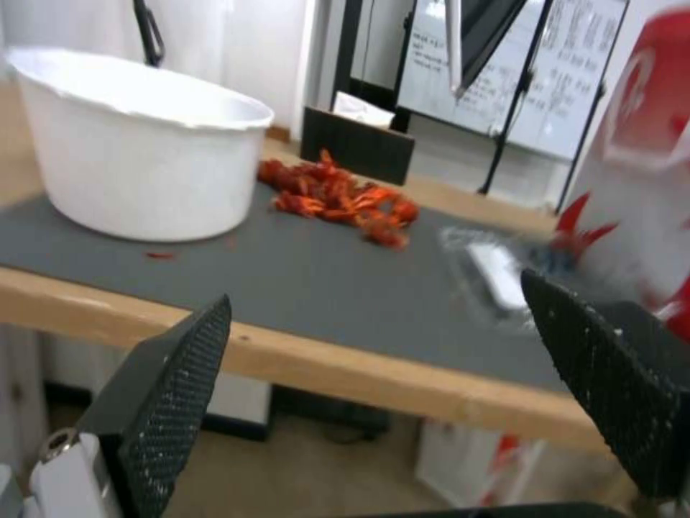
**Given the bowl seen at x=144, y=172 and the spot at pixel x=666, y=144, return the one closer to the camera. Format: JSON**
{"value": "bowl seen at x=144, y=172"}

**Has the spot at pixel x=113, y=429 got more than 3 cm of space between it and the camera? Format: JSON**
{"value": true}

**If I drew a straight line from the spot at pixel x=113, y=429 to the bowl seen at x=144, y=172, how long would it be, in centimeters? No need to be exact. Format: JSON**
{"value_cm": 25}

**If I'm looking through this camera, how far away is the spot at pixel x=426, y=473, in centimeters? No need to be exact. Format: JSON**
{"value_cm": 117}

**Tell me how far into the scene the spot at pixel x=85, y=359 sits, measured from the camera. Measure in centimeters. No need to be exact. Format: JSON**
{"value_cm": 101}

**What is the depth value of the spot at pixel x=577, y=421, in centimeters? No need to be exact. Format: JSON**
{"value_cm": 27}

